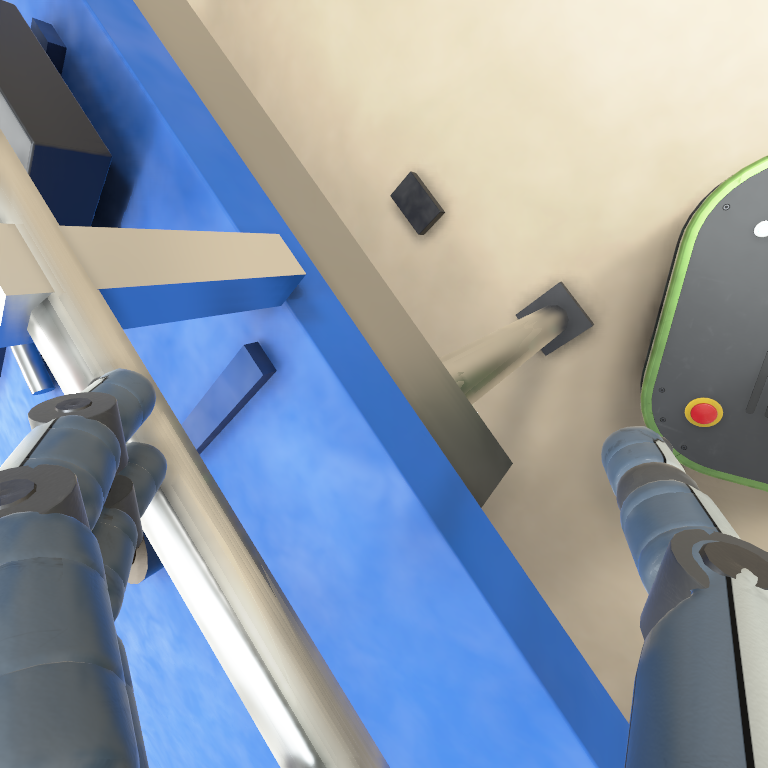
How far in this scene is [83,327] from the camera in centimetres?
14.5

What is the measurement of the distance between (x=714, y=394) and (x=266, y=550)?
68.1cm

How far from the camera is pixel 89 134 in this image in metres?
0.277

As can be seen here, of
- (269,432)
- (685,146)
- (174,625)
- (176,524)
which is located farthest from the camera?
(685,146)

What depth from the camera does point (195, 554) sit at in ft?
0.441

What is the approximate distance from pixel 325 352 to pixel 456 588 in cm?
16.0

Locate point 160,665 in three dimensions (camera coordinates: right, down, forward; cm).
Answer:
(-28.7, 36.2, 54.4)

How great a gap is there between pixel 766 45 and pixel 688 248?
1.352ft

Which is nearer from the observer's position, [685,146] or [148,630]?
[148,630]

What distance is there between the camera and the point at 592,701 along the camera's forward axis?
253 millimetres

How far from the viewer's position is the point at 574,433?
1.026m

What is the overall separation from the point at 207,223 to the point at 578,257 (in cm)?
85.7

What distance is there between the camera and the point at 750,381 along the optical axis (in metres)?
0.618

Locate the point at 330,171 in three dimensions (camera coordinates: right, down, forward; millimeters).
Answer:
(-152, -603, 1202)

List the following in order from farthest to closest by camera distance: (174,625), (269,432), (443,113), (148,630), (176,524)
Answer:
1. (443,113)
2. (148,630)
3. (174,625)
4. (269,432)
5. (176,524)

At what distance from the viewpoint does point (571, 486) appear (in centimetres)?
106.3

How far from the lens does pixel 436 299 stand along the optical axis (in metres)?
1.129

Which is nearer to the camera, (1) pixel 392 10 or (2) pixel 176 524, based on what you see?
(2) pixel 176 524

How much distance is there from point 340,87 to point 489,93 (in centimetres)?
41.9

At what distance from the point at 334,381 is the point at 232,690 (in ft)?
1.309

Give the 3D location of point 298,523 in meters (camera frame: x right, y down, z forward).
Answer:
(-0.063, 0.103, 0.313)

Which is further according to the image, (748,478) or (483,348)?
(748,478)

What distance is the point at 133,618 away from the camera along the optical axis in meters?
0.553
